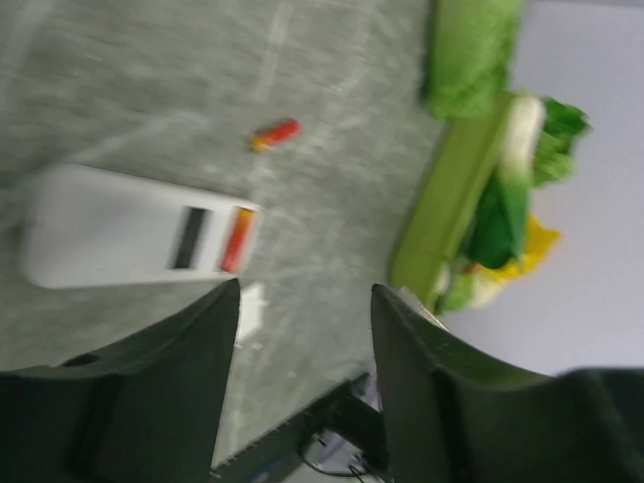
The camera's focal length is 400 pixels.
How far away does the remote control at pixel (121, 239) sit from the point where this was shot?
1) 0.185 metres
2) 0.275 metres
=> 1
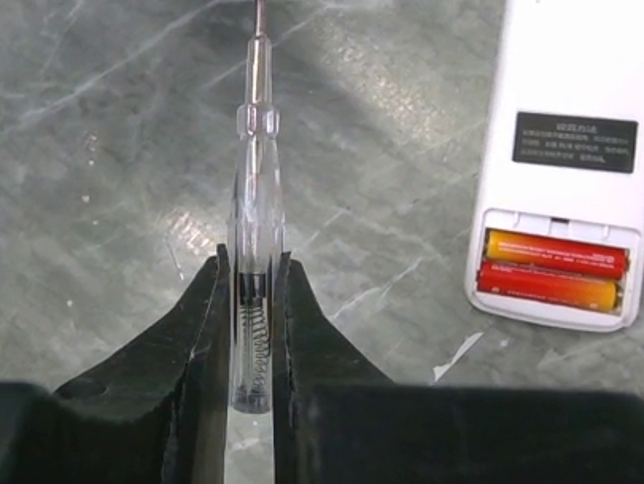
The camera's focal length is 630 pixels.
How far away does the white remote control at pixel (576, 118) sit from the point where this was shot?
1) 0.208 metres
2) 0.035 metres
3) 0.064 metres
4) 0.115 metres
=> 1
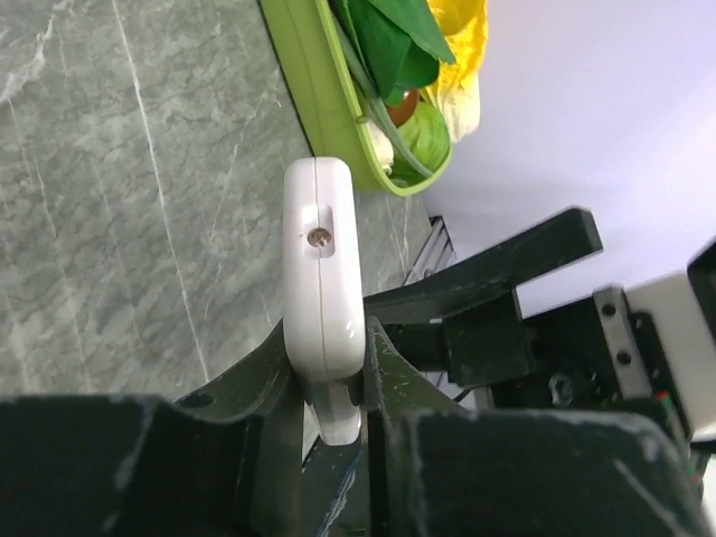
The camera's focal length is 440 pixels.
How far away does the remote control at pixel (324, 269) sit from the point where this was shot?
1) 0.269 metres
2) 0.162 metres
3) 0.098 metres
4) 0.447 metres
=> 3
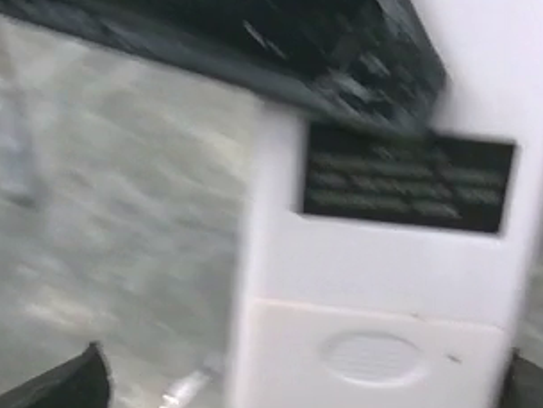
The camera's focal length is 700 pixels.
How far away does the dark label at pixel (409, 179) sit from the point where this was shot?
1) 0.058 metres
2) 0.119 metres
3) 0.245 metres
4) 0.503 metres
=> 2
